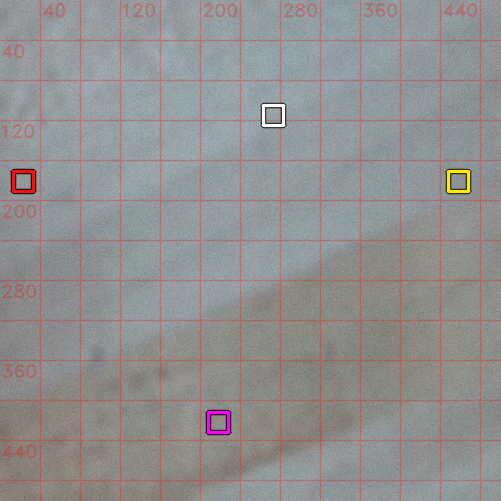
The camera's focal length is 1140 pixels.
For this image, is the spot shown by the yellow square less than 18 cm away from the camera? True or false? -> False
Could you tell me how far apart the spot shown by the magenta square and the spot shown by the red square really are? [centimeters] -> About 6.3 cm
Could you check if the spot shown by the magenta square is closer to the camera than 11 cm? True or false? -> False
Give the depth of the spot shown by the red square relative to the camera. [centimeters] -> About 25.0 cm
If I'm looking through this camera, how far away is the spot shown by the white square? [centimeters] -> About 24.5 cm
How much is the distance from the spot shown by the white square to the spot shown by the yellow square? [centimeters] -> About 4.3 cm
